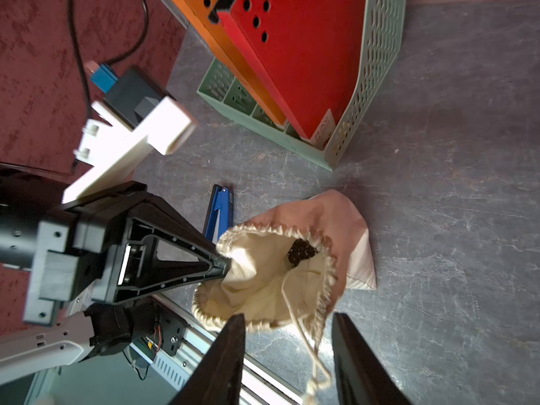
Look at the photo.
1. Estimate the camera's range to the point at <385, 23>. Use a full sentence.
In camera coordinates, the point at <385, 23> has a depth of 317 millimetres.
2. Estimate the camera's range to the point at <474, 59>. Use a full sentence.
In camera coordinates, the point at <474, 59> has a depth of 357 millimetres.
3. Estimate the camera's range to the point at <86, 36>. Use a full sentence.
In camera coordinates, the point at <86, 36> has a depth of 562 millimetres.
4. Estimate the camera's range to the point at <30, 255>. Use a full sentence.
In camera coordinates, the point at <30, 255> has a depth of 150 millimetres.
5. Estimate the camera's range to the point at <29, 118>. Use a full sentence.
In camera coordinates, the point at <29, 118> has a depth of 527 millimetres.
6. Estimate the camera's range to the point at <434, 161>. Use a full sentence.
In camera coordinates, the point at <434, 161> has a depth of 360 millimetres.
